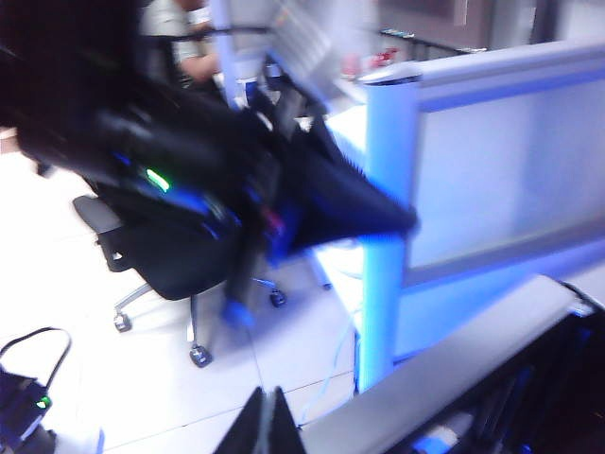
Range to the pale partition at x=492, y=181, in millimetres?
580

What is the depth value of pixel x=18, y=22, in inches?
6.4

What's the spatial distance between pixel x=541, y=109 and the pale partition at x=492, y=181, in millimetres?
104

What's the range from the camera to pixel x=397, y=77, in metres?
0.448

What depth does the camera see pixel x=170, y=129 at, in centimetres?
20.2

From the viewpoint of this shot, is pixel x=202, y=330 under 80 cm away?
Nope.

